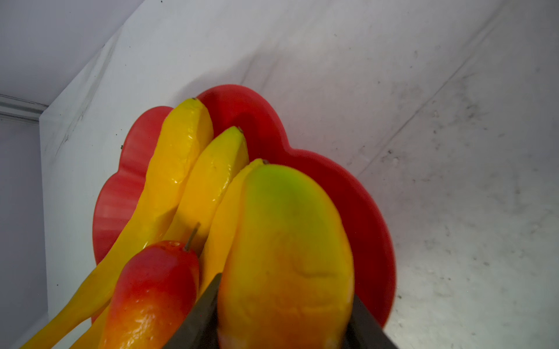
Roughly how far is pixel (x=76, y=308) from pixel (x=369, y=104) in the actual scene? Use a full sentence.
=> The segment joining pixel (x=76, y=308) and pixel (x=369, y=104) has a length of 257mm.
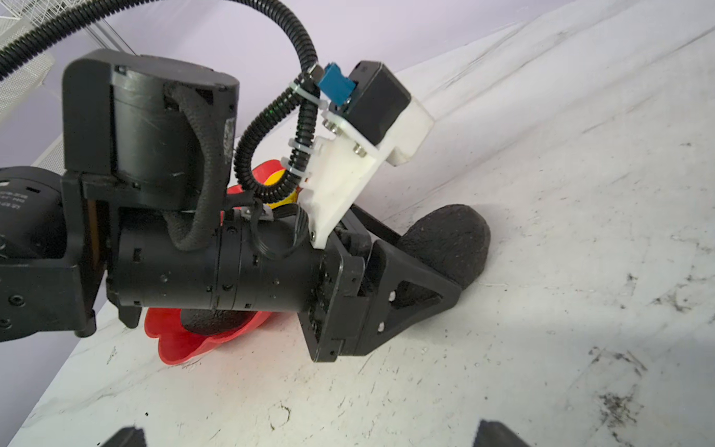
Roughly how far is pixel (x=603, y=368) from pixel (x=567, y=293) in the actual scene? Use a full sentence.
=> The segment joining pixel (x=603, y=368) and pixel (x=567, y=293) has a length of 43mm.
